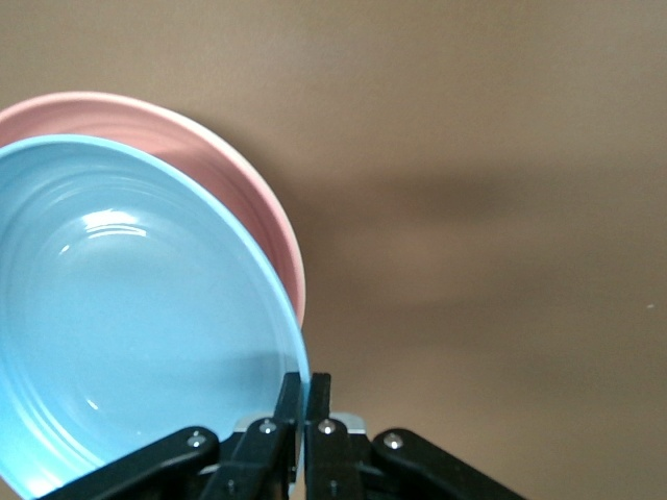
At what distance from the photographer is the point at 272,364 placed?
0.172m

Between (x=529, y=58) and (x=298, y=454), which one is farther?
(x=529, y=58)

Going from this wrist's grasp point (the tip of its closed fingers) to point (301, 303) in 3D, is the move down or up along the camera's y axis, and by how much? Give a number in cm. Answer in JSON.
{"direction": "up", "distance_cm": 3.2}

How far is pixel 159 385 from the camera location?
18.4 centimetres

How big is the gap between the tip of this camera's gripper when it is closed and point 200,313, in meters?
0.059

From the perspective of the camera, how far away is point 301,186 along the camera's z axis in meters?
0.227

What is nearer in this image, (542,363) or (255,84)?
(255,84)

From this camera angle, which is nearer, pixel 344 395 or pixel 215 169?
pixel 215 169

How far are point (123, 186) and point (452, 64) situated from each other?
16.6cm

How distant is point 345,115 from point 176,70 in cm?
9.3

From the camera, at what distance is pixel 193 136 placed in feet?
0.604

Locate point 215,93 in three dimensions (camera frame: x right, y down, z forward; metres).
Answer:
(-0.065, -0.085, 0.215)

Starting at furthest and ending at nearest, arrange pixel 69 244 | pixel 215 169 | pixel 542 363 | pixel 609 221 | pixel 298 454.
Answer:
pixel 542 363 → pixel 609 221 → pixel 215 169 → pixel 69 244 → pixel 298 454

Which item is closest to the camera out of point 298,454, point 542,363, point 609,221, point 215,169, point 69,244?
point 298,454

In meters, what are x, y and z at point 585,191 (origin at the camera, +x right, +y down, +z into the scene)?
(0.137, -0.033, 0.220)

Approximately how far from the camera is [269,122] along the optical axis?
0.218 m

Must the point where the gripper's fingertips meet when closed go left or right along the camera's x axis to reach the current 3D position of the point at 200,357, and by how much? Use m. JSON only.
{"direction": "left", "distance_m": 0.049}

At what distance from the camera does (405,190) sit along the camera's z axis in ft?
0.738

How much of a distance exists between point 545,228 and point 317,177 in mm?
132

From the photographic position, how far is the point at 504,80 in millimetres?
206

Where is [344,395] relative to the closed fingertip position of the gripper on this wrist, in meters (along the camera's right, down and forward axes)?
(0.016, 0.036, 0.103)

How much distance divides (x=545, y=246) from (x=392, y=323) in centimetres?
10.0

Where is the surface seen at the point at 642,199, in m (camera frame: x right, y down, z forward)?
(0.168, -0.029, 0.219)

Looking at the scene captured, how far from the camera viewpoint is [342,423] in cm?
12.0

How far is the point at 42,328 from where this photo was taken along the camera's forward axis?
179 mm

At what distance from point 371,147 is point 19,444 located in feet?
0.726

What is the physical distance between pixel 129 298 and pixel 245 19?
0.486 ft
